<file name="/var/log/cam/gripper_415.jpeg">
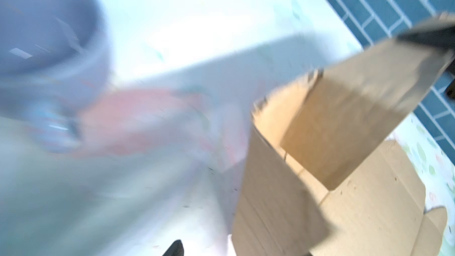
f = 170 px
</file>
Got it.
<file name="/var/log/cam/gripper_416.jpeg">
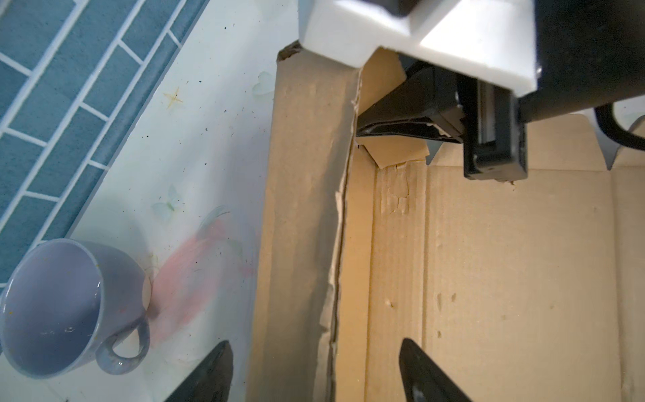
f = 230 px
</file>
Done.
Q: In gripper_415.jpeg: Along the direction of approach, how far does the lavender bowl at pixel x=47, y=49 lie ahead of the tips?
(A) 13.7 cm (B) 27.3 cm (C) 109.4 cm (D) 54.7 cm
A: (A)
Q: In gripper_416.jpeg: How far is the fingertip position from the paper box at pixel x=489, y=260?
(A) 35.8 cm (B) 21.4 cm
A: (B)
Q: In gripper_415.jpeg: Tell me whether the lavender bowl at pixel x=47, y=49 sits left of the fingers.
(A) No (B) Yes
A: (B)
